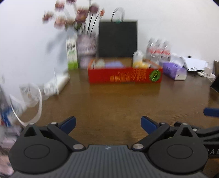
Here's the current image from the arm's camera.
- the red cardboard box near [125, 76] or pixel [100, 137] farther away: red cardboard box near [125, 76]
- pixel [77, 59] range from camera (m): 0.667
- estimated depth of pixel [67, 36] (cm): 66.1
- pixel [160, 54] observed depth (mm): 659
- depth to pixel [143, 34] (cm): 64.1
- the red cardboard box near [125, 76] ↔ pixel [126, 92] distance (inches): 3.1
